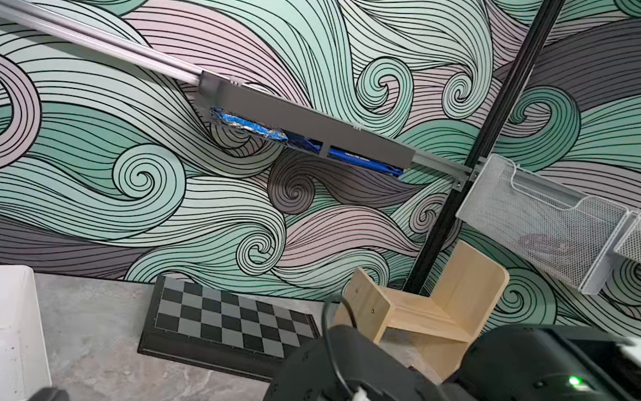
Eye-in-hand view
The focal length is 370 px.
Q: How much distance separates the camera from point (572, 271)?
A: Around 75.6cm
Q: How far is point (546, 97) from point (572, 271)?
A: Around 37.5cm
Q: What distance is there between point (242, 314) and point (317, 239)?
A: Around 29.8cm
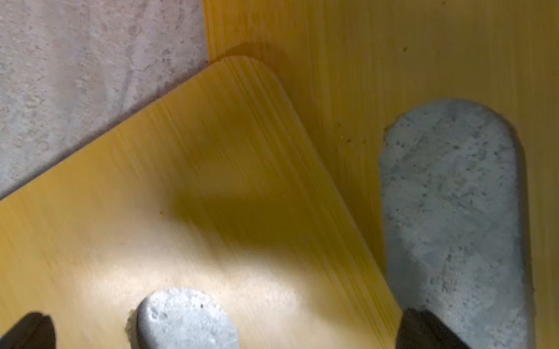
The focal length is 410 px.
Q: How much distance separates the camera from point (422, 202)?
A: Around 12.9cm
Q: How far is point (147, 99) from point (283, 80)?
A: Around 4.3cm
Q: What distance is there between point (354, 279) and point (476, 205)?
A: Around 4.0cm
